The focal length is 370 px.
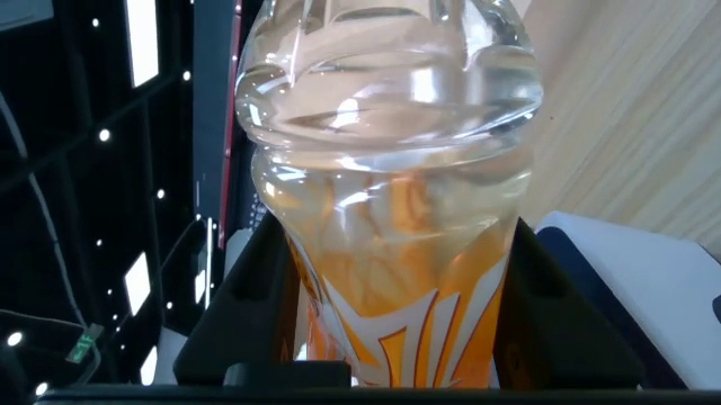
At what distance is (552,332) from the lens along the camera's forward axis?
2.71 inches

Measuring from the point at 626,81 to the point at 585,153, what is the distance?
0.159 feet

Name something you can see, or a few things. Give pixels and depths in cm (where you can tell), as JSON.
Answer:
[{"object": "bottle", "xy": [388, 226]}, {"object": "scanner", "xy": [643, 281], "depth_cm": 10.8}]

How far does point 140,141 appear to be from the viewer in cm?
275.4

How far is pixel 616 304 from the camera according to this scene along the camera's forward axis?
0.110m

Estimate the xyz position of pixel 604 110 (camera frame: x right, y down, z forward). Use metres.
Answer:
(0.159, -0.058, 0.237)

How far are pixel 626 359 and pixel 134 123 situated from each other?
123.28 inches

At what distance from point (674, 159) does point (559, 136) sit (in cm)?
10.2

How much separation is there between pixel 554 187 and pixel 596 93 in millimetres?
69

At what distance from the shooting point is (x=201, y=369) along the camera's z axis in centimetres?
6.4

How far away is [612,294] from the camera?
112 millimetres

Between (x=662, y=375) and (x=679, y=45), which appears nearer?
(x=662, y=375)

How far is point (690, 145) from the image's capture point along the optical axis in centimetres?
17.4

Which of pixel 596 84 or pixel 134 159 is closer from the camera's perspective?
pixel 596 84

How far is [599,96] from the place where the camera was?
24.6 centimetres

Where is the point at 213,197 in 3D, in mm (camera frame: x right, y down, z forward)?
(-841, -12, 2103)

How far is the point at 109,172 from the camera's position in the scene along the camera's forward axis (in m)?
2.587

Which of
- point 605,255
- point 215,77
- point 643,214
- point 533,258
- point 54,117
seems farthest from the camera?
point 54,117
